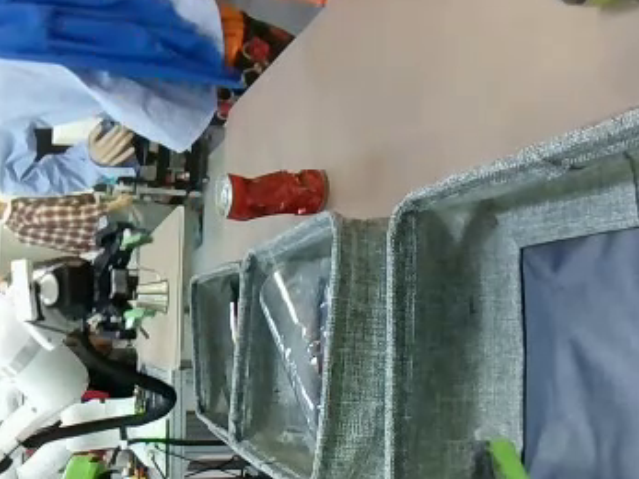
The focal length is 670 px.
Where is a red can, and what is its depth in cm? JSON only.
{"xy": [282, 190], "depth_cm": 75.2}
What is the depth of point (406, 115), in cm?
58.9
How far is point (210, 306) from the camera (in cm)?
101.7
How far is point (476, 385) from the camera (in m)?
0.432
